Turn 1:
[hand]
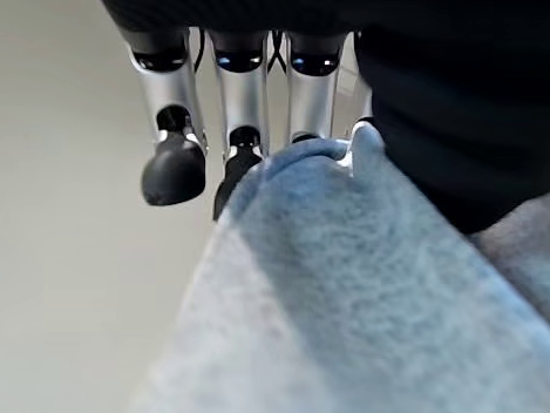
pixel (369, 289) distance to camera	3.2 inches.
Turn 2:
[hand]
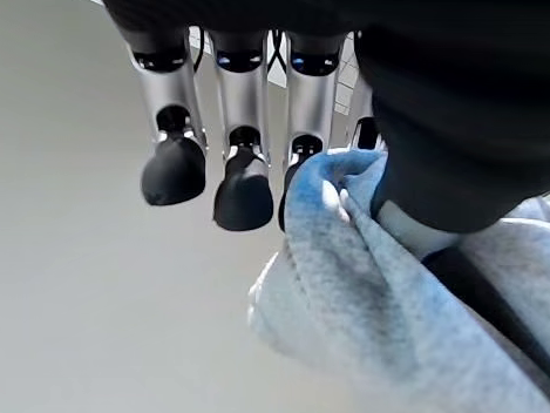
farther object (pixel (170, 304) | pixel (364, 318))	Pixel (170, 304).
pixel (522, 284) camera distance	3.2 inches.
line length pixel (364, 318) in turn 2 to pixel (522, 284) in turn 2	1.4 inches.
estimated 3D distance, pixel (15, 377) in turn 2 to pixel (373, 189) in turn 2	19.3 inches.
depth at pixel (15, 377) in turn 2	16.3 inches.
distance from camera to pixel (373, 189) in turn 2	3.8 inches.
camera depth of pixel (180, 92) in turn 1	4.9 inches.
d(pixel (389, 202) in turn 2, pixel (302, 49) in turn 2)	2.8 inches.
